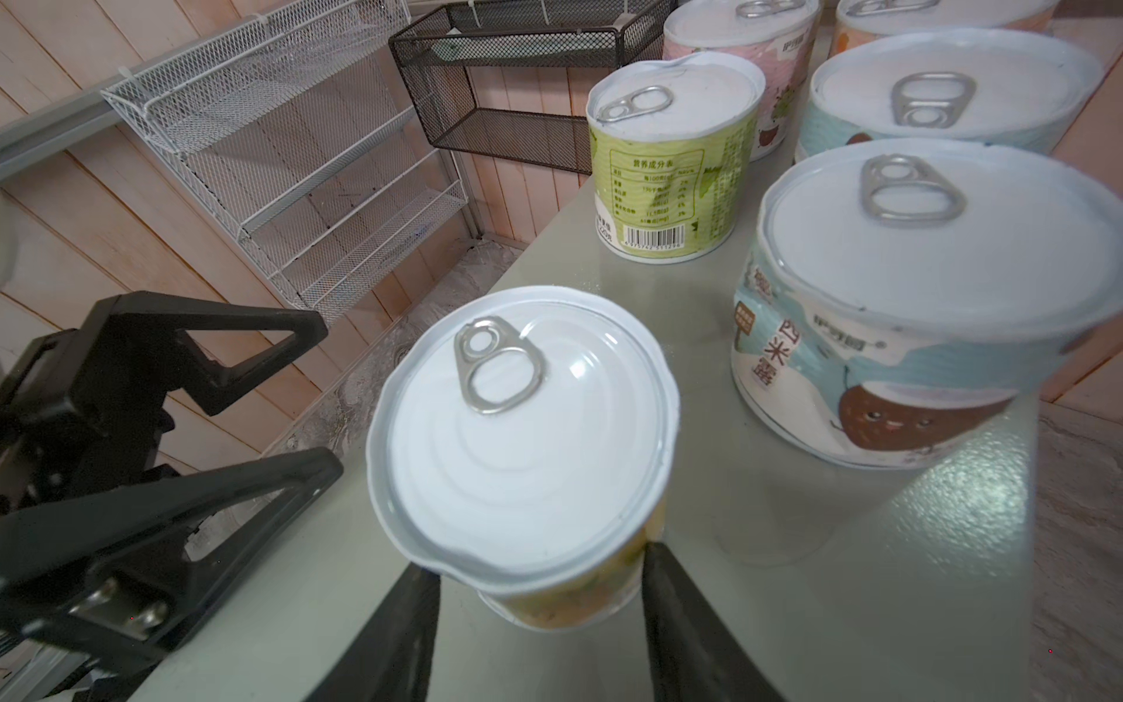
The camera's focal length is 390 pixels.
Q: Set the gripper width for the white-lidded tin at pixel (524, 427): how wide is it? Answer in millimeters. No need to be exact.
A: about 72 mm
